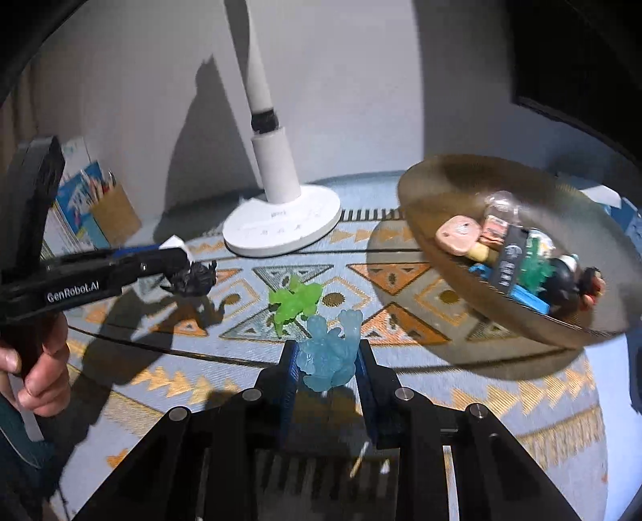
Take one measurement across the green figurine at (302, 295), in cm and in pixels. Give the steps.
Real span ≈ 4.2 cm
Endpoints: (275, 313), (320, 284)
Span in pixels = √((320 − 275)² + (313 − 284)²) = 54 px
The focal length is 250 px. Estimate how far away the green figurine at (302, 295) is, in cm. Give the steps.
Depth = focal length × real span ÷ span in pixels = 250 × 4.2 ÷ 54 = 19.4 cm
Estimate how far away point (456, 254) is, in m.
0.19
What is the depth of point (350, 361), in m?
0.11
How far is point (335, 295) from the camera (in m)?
0.21
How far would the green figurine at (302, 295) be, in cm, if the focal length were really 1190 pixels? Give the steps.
Depth = focal length × real span ÷ span in pixels = 1190 × 4.2 ÷ 54 = 92.6 cm
